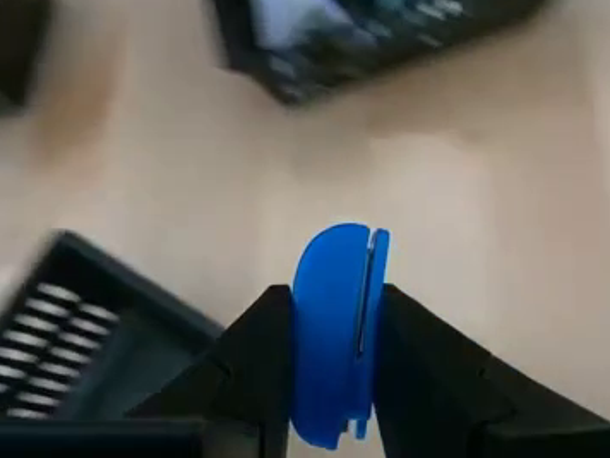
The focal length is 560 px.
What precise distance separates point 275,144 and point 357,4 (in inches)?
2.85

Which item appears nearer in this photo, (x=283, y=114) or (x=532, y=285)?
(x=532, y=285)

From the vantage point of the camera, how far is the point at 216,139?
0.271 metres

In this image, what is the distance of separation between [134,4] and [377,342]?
30.1 cm

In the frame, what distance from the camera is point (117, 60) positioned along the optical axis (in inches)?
12.16

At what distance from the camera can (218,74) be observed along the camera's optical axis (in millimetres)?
287

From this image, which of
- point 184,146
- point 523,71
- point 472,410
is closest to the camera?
point 472,410

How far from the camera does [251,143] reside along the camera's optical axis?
0.266 metres

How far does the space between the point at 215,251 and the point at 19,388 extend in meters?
0.095

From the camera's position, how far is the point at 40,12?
32.1 centimetres

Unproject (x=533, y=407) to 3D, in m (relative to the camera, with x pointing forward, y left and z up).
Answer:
(0.063, -0.025, -0.020)

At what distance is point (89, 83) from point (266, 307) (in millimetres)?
263

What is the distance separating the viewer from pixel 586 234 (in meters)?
0.216

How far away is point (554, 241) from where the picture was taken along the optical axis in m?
0.218

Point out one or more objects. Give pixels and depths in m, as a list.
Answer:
- blue staple remover [334,333]: 0.095 m

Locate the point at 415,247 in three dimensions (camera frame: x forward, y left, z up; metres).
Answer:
(0.228, -0.044, -0.008)

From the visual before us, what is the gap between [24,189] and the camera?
0.946 ft

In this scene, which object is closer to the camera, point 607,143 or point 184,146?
point 607,143
